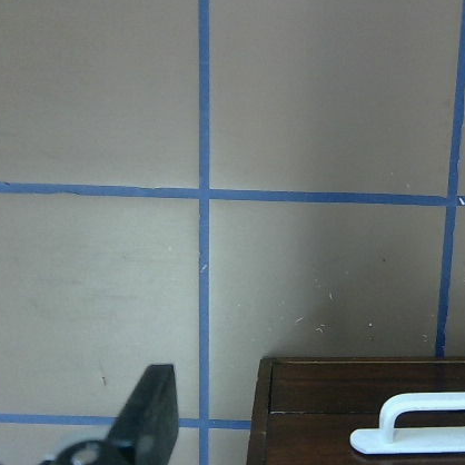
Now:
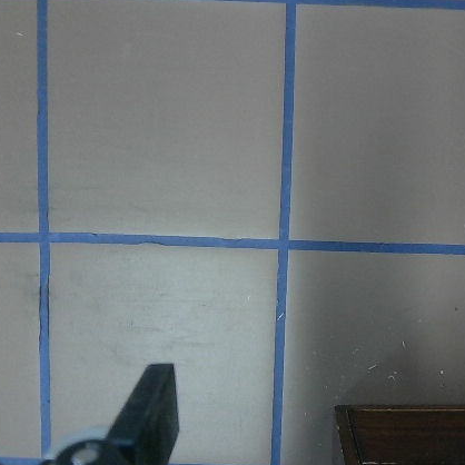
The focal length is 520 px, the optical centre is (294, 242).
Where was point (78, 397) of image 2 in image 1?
[0, 351]
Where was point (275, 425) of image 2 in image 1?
[201, 378]
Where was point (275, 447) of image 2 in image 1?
[202, 400]
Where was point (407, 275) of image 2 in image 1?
[333, 225]
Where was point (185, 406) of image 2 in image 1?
[109, 359]
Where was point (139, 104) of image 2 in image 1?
[47, 45]
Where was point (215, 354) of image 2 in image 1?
[137, 307]
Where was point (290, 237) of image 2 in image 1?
[211, 186]
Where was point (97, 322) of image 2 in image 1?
[15, 274]
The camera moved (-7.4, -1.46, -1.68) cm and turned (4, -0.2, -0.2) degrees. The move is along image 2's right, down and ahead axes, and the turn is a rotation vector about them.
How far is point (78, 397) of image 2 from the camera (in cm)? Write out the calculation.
Match in image 1: (0, 351)
Lens distortion: small
Without the rotation = (0, 351) rotated by (-4, 0.2, 0.2) degrees = (-3, 388)
Disparity in x = -3 − 78 = -81 px
Pixels from centre = -3 − 294 = -297 px
Depth = (focal length × move right − pixels from centre × move ahead) / disparity = (520 × (-7.4) − (-297) × (-1.68)) / (-81) = (-3848 − 498.96) / (-81) = -4346.96 / (-81) = 53.7 cm
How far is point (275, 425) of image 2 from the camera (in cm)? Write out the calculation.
Match in image 1: (201, 378)
Lens distortion: small
Without the rotation = (201, 378) rotated by (-4, 0.2, 0.2) degrees = (200, 417)
Disparity in x = 200 − 275 = -75 px
Pixels from centre = 200 − 294 = -94 px
Depth = (focal length × move right − pixels from centre × move ahead) / disparity = (520 × (-7.4) − (-94) × (-1.68)) / (-75) = (-3848 − 157.92) / (-75) = -4005.92 / (-75) = 53.4 cm
